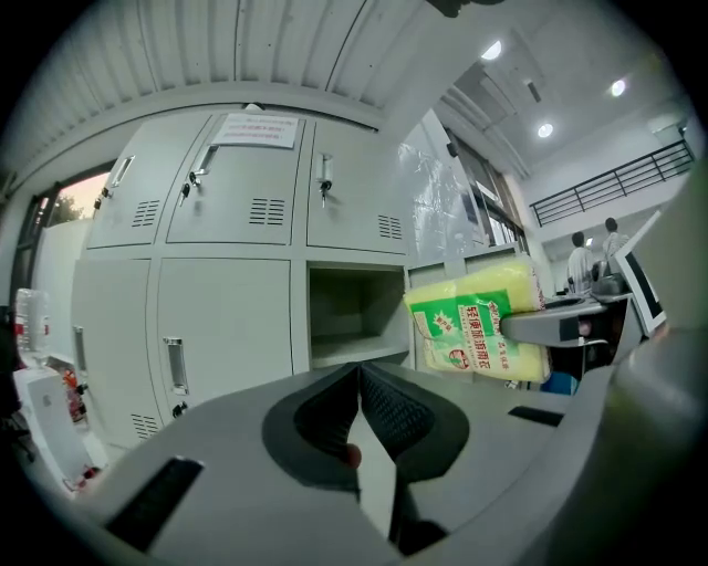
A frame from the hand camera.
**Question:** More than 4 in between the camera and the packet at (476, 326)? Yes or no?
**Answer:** yes

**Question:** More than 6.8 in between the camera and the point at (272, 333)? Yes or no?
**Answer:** yes

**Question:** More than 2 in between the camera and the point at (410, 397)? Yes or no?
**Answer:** yes

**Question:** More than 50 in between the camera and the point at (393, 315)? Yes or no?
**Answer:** no

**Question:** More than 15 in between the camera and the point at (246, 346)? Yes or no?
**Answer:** no

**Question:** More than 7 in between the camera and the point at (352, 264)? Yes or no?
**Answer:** yes

